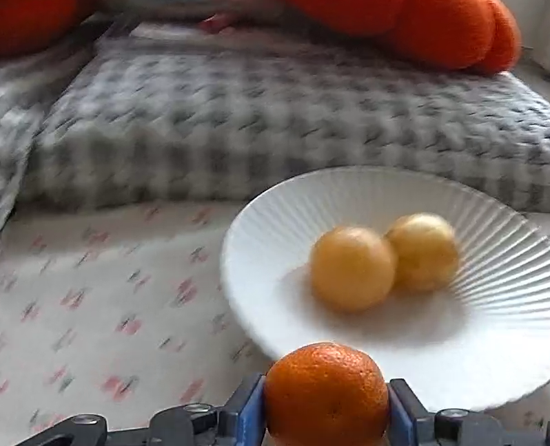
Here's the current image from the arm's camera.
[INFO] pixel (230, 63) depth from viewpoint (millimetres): 465
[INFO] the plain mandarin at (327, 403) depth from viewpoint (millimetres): 128
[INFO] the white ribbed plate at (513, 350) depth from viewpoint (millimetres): 251
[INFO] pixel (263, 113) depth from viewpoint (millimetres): 397
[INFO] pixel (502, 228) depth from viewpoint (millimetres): 333
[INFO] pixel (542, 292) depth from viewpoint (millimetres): 284
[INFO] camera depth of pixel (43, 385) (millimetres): 252
